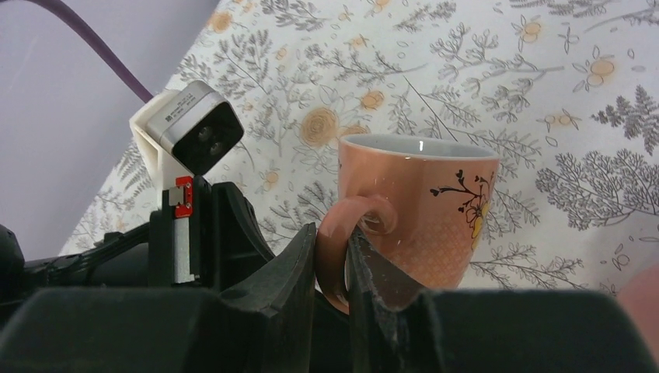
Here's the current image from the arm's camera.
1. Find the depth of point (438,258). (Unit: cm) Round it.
approximately 15 centimetres
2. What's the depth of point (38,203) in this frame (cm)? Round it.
approximately 44 centimetres
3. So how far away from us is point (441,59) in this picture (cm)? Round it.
approximately 28 centimetres
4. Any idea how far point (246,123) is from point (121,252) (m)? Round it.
approximately 0.22 metres
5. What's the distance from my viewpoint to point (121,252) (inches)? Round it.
approximately 6 inches
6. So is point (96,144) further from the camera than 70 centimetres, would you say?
no
